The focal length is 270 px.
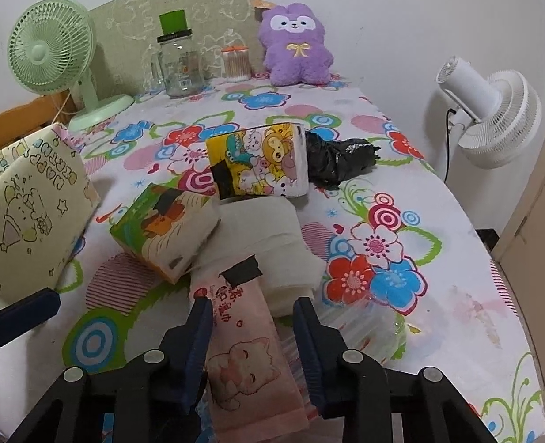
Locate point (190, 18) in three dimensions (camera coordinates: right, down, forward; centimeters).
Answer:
(-17.9, -48.0, 48.6)

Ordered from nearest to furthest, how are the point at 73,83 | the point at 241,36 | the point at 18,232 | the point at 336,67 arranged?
1. the point at 18,232
2. the point at 73,83
3. the point at 241,36
4. the point at 336,67

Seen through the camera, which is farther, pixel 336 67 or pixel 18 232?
pixel 336 67

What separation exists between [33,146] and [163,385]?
20.5cm

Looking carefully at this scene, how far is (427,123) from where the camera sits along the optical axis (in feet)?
2.227

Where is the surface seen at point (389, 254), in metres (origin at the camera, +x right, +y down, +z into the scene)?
(0.080, 0.021, 0.173)

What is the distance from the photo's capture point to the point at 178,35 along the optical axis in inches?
15.93

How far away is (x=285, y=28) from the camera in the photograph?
0.440 meters

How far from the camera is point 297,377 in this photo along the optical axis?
11.8 cm

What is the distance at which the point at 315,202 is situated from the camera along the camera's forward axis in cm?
21.5

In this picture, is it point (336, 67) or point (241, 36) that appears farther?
point (336, 67)

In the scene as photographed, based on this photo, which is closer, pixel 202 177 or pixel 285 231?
pixel 285 231

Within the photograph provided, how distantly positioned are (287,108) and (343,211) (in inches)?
9.22

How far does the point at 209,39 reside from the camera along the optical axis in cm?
53.0

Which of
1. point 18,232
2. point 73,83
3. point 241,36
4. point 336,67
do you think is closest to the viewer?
point 18,232

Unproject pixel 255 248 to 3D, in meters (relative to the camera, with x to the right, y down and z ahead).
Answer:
(-0.009, 0.016, 0.154)

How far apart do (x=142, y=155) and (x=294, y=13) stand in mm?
446

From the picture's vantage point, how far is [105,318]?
0.478ft

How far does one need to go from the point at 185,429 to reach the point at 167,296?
10.0 cm

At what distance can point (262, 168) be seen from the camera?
19.2cm

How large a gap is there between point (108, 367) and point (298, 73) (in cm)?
52.3

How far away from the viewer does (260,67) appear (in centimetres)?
58.3

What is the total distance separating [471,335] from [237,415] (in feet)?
0.458
